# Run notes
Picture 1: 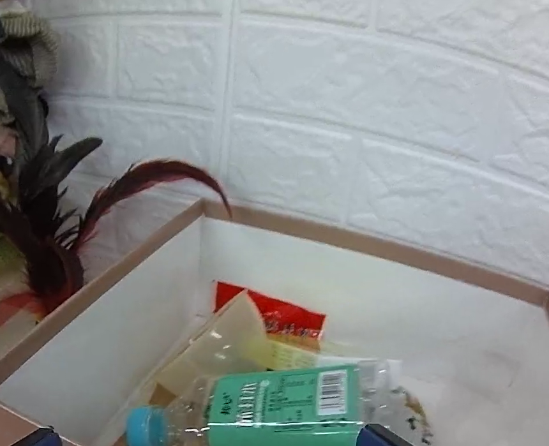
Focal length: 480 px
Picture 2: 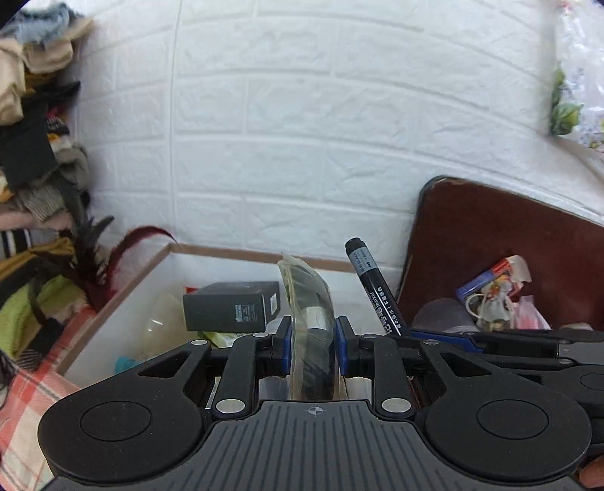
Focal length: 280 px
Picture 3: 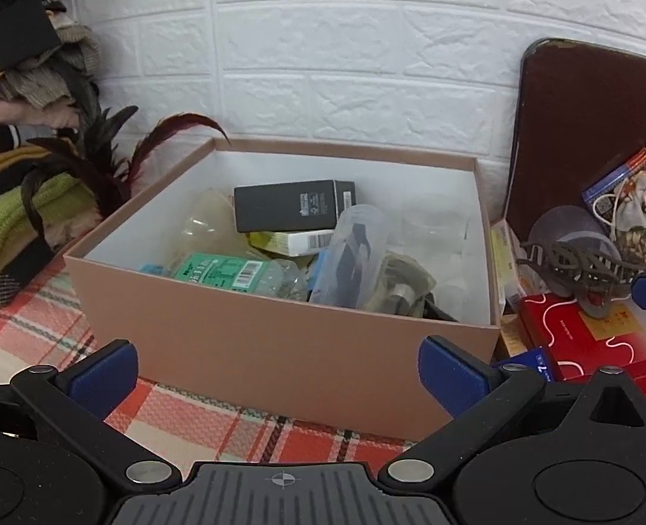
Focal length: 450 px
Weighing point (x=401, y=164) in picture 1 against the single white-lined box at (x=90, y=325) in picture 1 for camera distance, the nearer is the single white-lined box at (x=90, y=325) in picture 1.
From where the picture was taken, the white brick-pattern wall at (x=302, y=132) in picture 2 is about 29.9 centimeters away.
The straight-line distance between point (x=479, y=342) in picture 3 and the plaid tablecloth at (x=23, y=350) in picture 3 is 40.3 centimeters.
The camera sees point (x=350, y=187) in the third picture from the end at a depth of 36.3 centimeters.
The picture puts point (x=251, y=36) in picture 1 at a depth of 34.1 centimeters.
